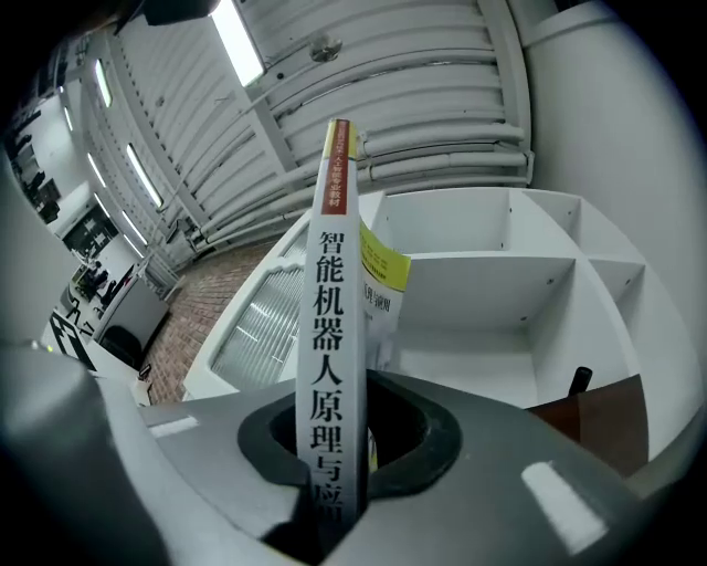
### Of the spot at (391, 164) and the spot at (302, 247), which has the smaller depth?
A. the spot at (302, 247)
B. the spot at (391, 164)
A

### Looking at this photo, what's the depth of the spot at (457, 359)?
A. 527 millimetres
B. 815 millimetres
C. 341 millimetres
C

### Out of the spot at (239, 326) and the spot at (215, 234), which one is the farther away?
A. the spot at (215, 234)
B. the spot at (239, 326)
A

